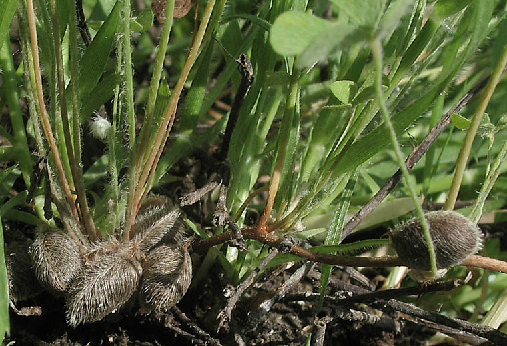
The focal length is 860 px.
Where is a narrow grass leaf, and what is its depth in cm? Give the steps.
Position in the image: (337, 229)
Endpoints: (319, 303), (357, 167)
Size in the image = √((357 - 319)² + (303 - 167)²) = 141 px
Real size ≈ 2.5 cm
Depth = focal length × real size / size in the image = 860 × 2.5 / 141 = 15.2 cm
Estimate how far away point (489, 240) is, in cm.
18.3
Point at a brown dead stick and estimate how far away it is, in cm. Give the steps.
Position in the image: (411, 161)
Endpoints: (340, 241), (488, 77)
Size in the image = √((488 - 340)² + (241 - 77)²) = 221 px
Real size ≈ 4.0 cm
Depth = focal length × real size / size in the image = 860 × 4.0 / 221 = 15.6 cm
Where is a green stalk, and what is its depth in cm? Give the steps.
Position in the image: (397, 149)
Endpoints: (371, 43), (435, 273)
Size in the image = √((435 - 371)² + (273 - 43)²) = 239 px
Real size ≈ 3.0 cm
Depth = focal length × real size / size in the image = 860 × 3.0 / 239 = 10.8 cm
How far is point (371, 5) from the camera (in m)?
0.107
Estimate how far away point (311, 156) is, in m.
0.163
